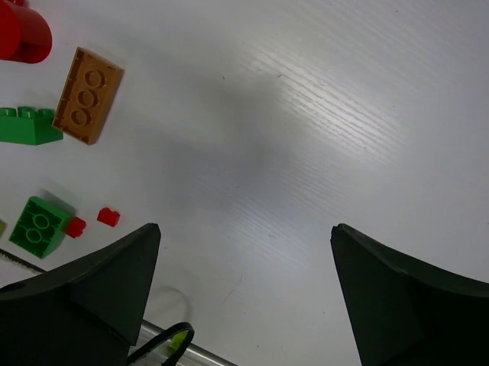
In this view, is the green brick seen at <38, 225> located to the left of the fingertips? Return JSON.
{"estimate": true}

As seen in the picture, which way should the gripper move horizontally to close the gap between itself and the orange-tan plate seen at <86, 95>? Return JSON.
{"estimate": "left"}

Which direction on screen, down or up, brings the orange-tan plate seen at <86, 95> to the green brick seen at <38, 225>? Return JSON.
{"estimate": "down"}

